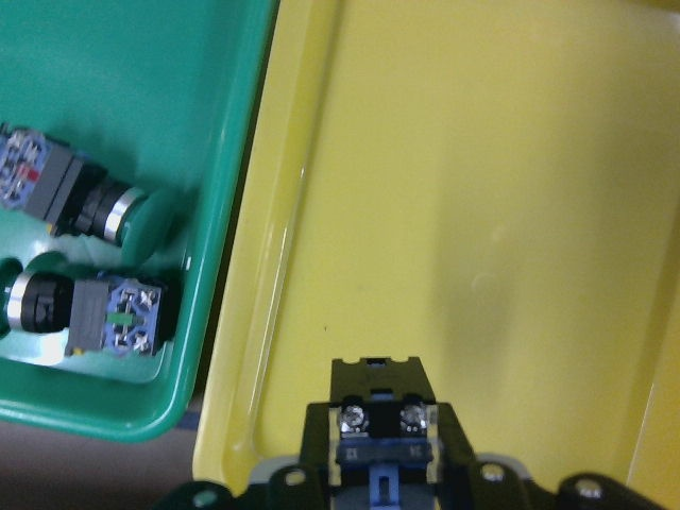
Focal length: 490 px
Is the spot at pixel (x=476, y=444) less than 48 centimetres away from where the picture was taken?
yes
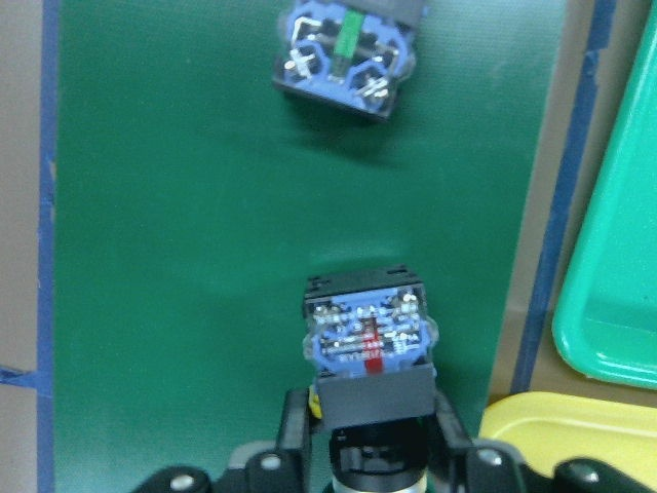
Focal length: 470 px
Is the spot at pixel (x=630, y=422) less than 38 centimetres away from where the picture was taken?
yes
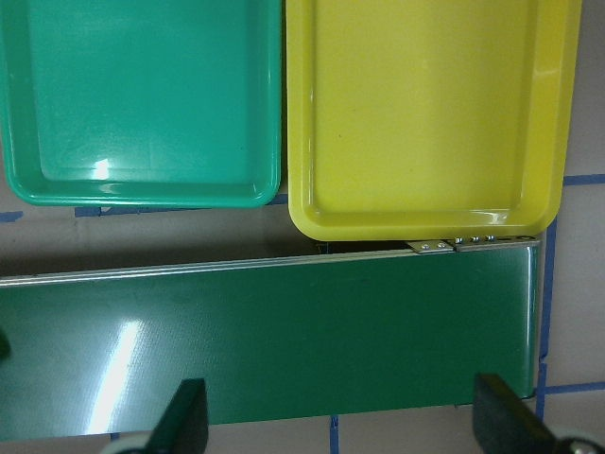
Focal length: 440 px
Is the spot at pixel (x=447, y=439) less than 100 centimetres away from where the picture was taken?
yes
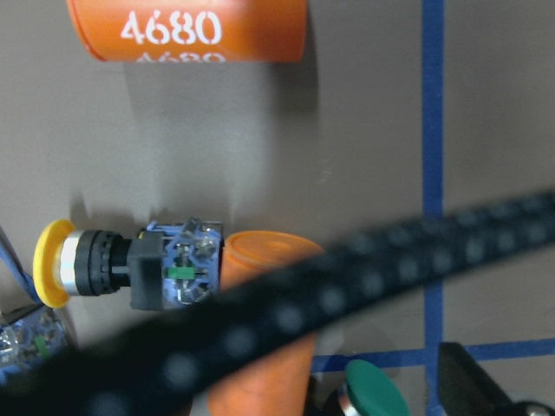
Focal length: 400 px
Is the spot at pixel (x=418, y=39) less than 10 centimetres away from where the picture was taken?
no
